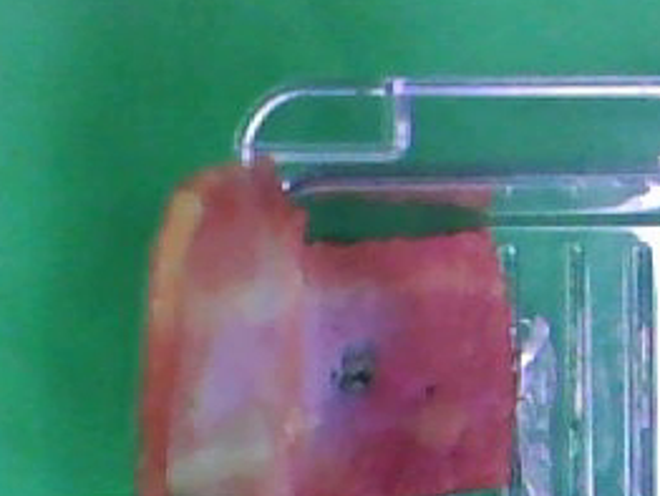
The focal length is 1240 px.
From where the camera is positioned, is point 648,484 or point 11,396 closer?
point 11,396

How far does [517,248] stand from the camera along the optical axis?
0.21 metres

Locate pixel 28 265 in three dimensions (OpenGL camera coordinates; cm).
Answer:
(-4.8, -0.3, -19.6)

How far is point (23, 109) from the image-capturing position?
19.5 cm

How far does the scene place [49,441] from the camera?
0.645 feet

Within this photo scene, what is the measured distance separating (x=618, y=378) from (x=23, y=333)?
9.9cm

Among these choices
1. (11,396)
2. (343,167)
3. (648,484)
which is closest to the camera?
(343,167)

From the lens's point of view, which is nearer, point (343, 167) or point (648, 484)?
point (343, 167)

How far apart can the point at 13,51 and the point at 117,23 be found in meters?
0.02

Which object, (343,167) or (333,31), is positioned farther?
(333,31)

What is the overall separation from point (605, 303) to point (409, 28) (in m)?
0.06

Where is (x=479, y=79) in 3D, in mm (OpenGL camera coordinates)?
(24, 28, -212)

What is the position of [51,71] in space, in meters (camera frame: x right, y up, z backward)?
(-0.045, 0.028, -0.196)

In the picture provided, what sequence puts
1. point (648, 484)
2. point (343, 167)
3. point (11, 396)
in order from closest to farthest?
point (343, 167) < point (11, 396) < point (648, 484)

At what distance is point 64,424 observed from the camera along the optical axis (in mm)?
197

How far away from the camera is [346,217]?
8.12 inches

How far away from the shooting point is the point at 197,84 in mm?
202

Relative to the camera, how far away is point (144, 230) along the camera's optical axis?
200mm

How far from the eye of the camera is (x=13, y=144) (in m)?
0.20

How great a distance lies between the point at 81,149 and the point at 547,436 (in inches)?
3.57

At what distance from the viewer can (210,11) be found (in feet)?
0.66

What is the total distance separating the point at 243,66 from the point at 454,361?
0.193 feet

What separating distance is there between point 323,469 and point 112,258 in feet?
0.16
